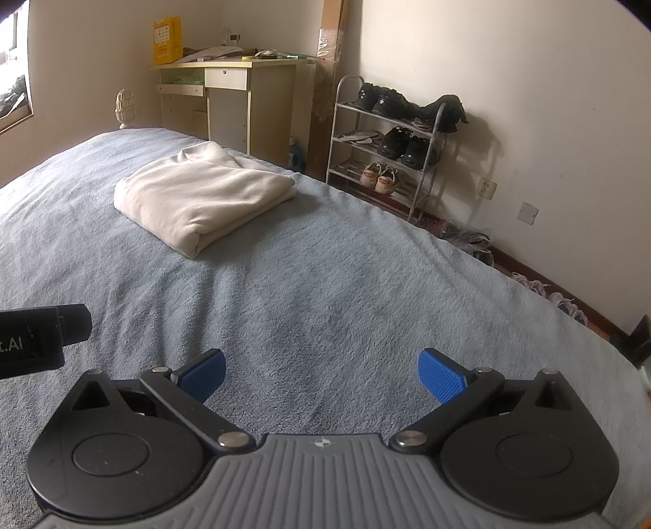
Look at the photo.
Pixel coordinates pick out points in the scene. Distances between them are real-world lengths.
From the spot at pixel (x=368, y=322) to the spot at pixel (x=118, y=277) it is 309 millimeters.
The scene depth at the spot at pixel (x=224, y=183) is 426 millimeters.
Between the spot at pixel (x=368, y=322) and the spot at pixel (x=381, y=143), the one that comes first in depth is the spot at pixel (x=368, y=322).
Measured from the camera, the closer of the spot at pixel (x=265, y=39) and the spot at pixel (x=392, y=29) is the spot at pixel (x=392, y=29).
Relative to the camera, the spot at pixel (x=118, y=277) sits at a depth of 313 millimeters.
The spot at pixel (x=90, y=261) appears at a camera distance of 327 millimeters.
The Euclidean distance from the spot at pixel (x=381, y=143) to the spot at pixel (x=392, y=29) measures 537 millimeters.
